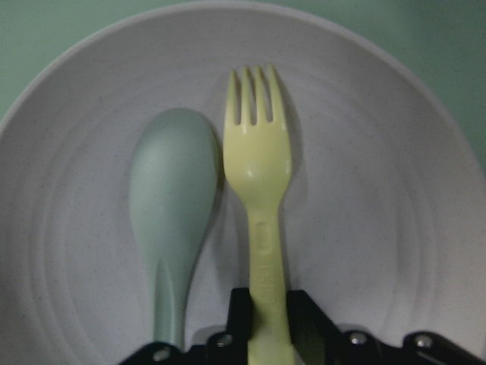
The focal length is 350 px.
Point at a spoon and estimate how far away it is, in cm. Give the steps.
Location: (175, 172)
Endpoints: (150, 295), (187, 108)
Apparent size = √((187 − 150)² + (295 − 108)²) = 191 px
True size ≈ 7.9 cm
Depth = focal length × true size / apparent size = 350 × 7.9 / 191 = 14.5 cm
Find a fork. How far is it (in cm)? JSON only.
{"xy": [257, 159], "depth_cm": 14.3}
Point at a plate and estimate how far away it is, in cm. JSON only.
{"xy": [383, 209], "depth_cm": 14.3}
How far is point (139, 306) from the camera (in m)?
0.156
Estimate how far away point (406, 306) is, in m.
0.146
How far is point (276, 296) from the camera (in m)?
0.144
